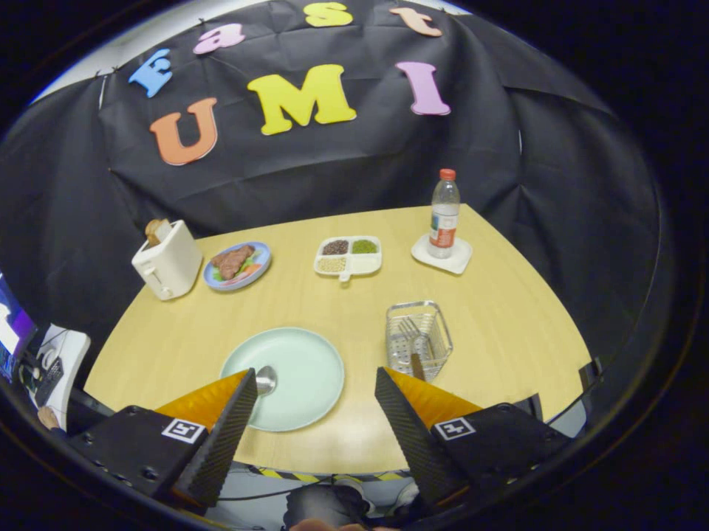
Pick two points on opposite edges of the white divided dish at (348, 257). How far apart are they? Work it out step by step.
True span ≈ 15.8 cm
Edge pixels: (314, 259), (382, 259)
Span in pixels = 382 − 314 = 68 px
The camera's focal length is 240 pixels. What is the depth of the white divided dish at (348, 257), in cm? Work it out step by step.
Distance from the camera = focal length × true span ÷ span in pixels = 240 × 15.8 ÷ 68 = 55.8 cm
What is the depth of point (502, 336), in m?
0.299
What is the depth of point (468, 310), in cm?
36.7
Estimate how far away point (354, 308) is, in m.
0.433
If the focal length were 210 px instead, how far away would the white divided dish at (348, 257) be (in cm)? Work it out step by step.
Distance from the camera = focal length × true span ÷ span in pixels = 210 × 15.8 ÷ 68 = 48.8 cm
